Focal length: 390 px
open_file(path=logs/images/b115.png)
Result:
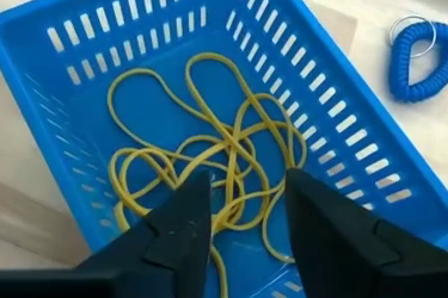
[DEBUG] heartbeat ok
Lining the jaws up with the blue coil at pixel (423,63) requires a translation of 10.6 centimeters right and 1.0 centimeters up.
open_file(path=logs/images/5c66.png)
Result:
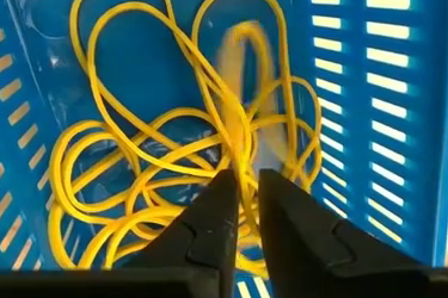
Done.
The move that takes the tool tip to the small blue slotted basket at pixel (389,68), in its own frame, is 3.4 centimeters right, 3.3 centimeters up and 0.6 centimeters forward.
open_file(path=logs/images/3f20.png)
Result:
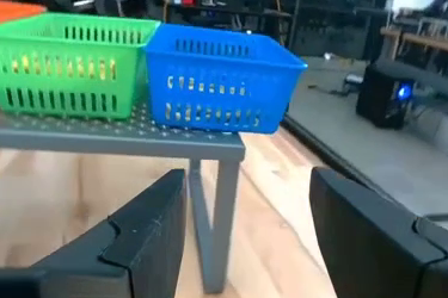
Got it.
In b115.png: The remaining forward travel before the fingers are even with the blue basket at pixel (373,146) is 5.2 centimeters.
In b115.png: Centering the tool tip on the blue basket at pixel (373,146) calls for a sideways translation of 5.3 centimeters right.
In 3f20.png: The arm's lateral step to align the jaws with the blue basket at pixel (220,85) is 1.1 centimeters left.
